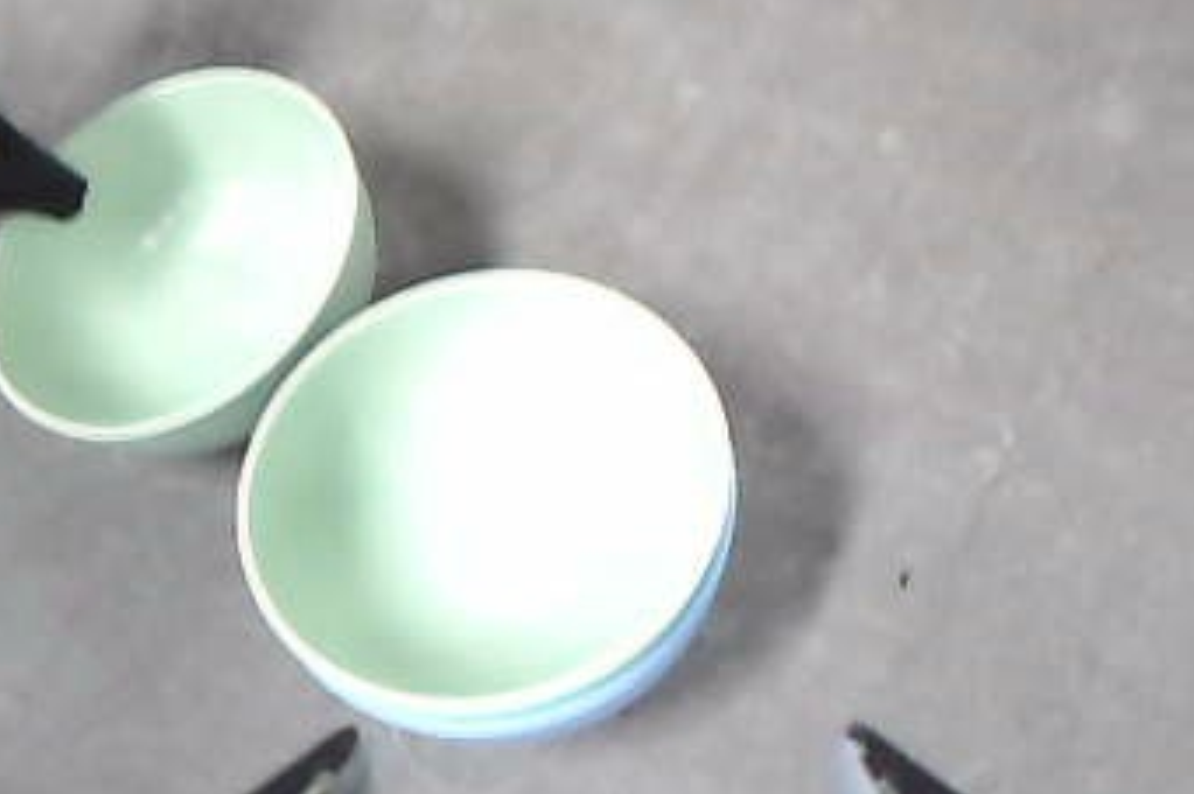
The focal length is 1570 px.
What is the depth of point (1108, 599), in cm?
45.1
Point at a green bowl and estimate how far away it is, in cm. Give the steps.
Pixel: (145, 320)
Opposite edges: (37, 421), (321, 103)
Apparent size = √((321 - 37)² + (421 - 103)²) = 426 px
Real size ≈ 14.1 cm
Depth = focal length · real size / apparent size = 1570 · 14.1 / 426 = 52.0 cm
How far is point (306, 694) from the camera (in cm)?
48.3
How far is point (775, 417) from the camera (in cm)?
50.0
